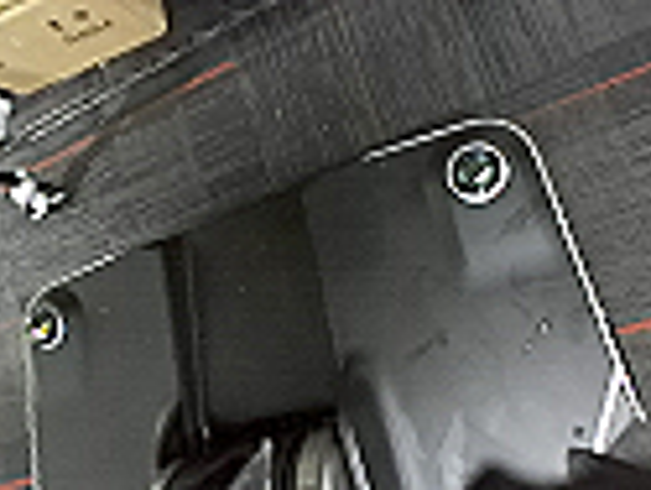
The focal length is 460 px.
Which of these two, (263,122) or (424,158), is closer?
(424,158)

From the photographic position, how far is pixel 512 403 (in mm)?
372

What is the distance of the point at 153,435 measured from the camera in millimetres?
500

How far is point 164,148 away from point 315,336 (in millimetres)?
587

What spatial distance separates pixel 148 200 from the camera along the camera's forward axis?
0.90 meters

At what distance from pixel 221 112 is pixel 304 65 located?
0.18 meters

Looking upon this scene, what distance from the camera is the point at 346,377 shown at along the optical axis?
0.42 metres

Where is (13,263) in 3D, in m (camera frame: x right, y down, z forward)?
(-0.684, 0.040, 1.026)

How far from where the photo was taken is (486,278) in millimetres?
393

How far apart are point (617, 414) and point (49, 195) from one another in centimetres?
96.9

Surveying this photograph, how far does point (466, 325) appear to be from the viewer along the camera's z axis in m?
0.39

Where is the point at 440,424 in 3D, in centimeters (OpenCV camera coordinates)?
(10.0, 15.6, 38.9)

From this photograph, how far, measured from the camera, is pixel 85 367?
553mm

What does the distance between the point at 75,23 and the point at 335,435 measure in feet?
1.82

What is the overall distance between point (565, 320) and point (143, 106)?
854 millimetres

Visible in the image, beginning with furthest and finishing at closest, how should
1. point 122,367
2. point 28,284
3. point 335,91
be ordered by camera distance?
point 28,284 → point 335,91 → point 122,367

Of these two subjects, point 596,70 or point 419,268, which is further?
point 596,70

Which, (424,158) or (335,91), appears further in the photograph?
(335,91)

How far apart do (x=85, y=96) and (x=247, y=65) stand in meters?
0.28

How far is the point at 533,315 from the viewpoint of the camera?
1.228 ft

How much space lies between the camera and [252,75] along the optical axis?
2.732ft

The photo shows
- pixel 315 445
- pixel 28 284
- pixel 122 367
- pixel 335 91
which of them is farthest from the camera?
pixel 28 284

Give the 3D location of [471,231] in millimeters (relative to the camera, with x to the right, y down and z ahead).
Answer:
(132, -12, 404)
